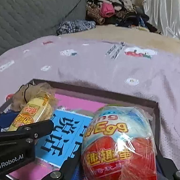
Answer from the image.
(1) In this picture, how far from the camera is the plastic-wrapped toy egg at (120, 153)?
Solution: 7.2 centimetres
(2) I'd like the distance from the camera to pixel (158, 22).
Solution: 193.9 centimetres
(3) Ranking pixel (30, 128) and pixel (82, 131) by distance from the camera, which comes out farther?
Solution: Pixel (82, 131)
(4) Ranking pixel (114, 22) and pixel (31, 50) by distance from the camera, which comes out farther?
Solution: Pixel (114, 22)
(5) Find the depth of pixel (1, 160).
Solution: 8.0 centimetres
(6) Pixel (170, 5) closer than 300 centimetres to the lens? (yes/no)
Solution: Yes
